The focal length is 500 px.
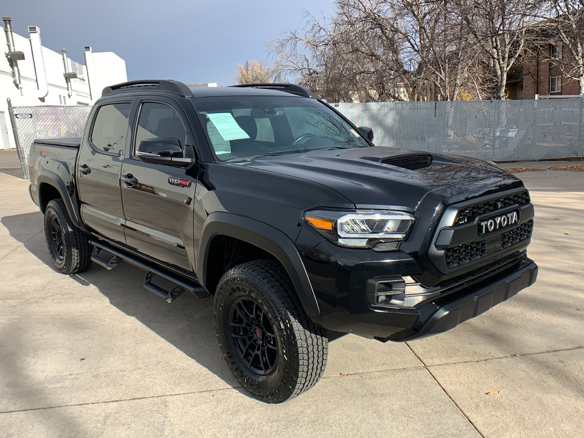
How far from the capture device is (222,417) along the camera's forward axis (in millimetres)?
2814

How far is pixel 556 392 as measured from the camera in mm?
2824

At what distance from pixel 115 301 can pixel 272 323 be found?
247 centimetres

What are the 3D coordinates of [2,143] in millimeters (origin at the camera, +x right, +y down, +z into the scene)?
(-17783, -4656, 31741)

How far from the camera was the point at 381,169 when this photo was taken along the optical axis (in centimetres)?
295

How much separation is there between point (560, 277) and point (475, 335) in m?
1.62

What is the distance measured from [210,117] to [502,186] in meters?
2.01

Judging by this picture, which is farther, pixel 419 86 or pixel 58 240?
pixel 419 86

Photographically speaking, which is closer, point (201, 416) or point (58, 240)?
point (201, 416)

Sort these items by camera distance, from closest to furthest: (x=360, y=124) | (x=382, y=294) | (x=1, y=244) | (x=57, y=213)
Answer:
(x=382, y=294) < (x=57, y=213) < (x=1, y=244) < (x=360, y=124)

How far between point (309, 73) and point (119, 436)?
23.3 meters

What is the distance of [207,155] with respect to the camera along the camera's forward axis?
3.33 metres

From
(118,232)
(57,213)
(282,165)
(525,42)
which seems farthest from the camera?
(525,42)

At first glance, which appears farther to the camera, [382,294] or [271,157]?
[271,157]

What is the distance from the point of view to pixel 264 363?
2.98m

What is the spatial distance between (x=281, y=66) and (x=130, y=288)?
928 inches

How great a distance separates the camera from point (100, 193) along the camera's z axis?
14.6 ft

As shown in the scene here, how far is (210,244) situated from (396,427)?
151cm

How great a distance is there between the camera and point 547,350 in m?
3.30

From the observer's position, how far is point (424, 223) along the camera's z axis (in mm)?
2489

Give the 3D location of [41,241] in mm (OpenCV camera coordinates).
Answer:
(-3438, 304, 7064)

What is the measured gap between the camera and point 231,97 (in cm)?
385

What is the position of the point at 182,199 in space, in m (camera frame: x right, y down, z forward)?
(-0.73, -0.13, 3.38)
